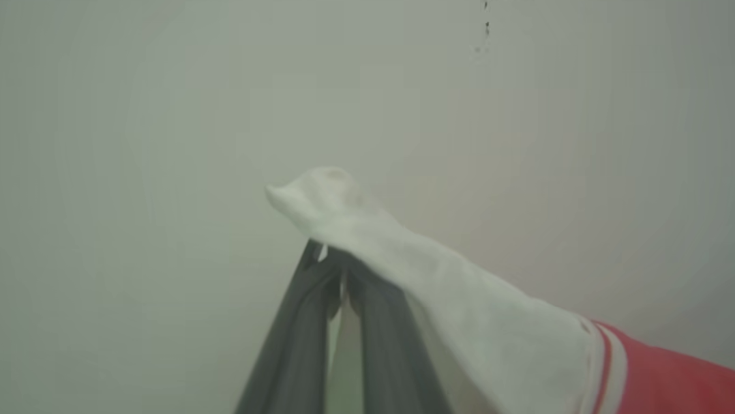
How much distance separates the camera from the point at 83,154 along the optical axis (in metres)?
0.253

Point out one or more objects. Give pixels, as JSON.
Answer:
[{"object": "garment", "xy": [667, 394]}]

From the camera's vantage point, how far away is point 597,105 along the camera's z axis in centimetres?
30.4

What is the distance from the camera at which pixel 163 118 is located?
25.9 cm

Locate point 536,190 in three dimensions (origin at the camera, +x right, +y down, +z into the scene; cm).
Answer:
(15.2, -1.5, 30.3)

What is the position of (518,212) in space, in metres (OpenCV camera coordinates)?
(0.135, 0.004, 0.302)

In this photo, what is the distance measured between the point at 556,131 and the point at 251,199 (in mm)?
274

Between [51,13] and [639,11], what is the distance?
1.681 feet

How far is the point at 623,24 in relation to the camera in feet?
0.983

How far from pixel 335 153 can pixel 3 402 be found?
14.18 inches

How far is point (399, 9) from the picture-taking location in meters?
0.273

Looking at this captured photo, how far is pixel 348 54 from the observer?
27.2 cm

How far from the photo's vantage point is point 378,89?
277mm

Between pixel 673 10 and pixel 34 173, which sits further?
pixel 673 10

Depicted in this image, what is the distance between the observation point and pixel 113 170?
257 millimetres

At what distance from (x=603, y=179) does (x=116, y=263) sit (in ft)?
1.411

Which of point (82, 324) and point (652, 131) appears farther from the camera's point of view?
point (652, 131)

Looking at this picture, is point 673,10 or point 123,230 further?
point 673,10
